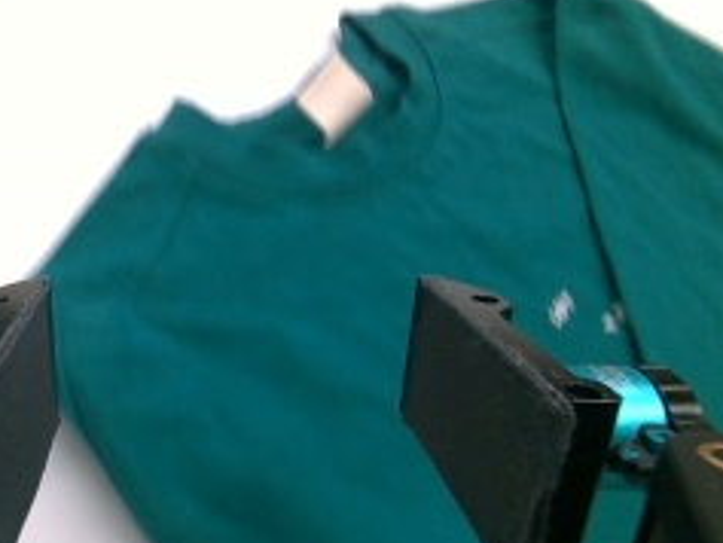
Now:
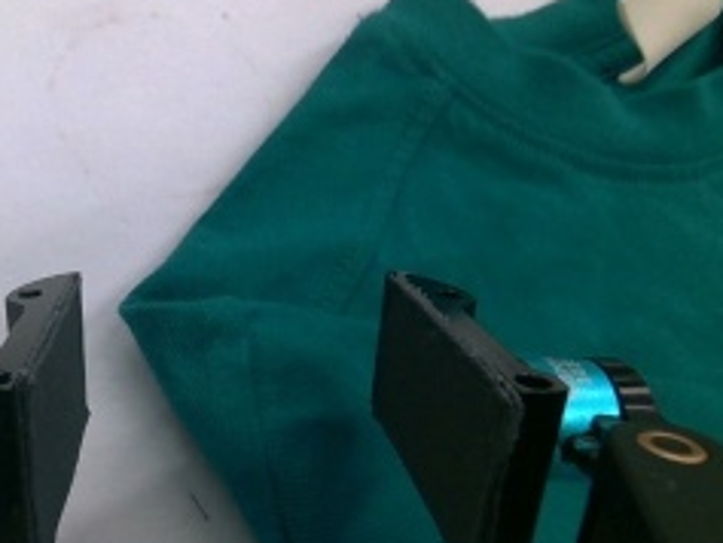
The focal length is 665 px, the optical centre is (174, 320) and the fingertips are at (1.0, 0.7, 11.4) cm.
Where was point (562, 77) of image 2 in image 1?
[272, 151]
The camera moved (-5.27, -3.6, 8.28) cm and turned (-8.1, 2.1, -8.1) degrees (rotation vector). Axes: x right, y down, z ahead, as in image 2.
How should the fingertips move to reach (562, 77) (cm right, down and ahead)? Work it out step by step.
Match in image 1: (272, 151)
Lens distortion: small
Without the rotation = (272, 151) rotated by (8.1, -2.1, 8.1) degrees = (282, 63)
Parallax in x = 282 - 562 = -280 px
Pixels from centre = 282 - 174 = 108 px
Depth = (focal length · move right - pixels from centre · move ahead) / parallax = (665 · (-5.27) - 108 · 8.28) / (-280) = (-3504.55 - 894.24) / (-280) = -4398.79 / (-280) = 15.7 cm
Right of the camera ≈ 9.3 cm
Down from the camera ≈ -5.8 cm
From the fingertips = (right, down, depth) - fingertips = (9.3, -5.8, 15.7) - (1.0, 0.7, 11.4) = (8.3, -6.5, 4.3) cm
Would closing now pinch that exact spot? no
